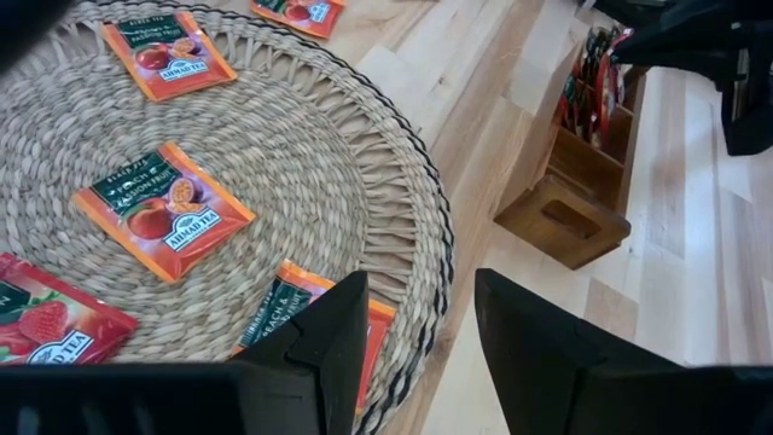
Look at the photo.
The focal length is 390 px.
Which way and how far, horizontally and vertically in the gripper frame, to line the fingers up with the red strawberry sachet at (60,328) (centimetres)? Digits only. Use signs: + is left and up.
(16.9, -5.7)
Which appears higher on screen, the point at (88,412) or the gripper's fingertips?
the gripper's fingertips
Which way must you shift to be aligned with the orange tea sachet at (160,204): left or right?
left
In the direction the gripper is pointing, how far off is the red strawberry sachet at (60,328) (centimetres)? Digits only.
6.1
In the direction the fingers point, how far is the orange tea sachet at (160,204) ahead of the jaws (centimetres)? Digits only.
12.0
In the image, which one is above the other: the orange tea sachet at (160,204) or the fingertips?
the orange tea sachet at (160,204)
